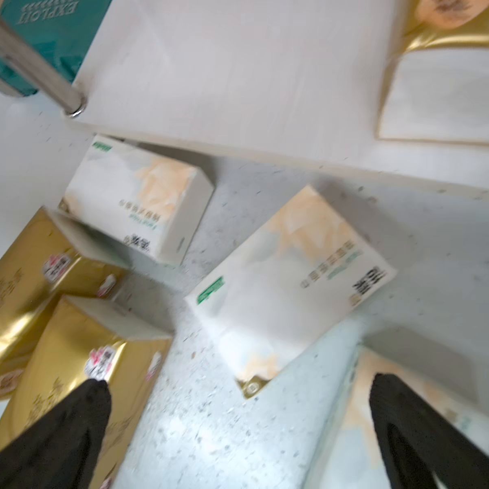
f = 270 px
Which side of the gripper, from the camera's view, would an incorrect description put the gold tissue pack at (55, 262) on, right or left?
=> Right.
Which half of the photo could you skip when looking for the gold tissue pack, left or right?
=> Right.
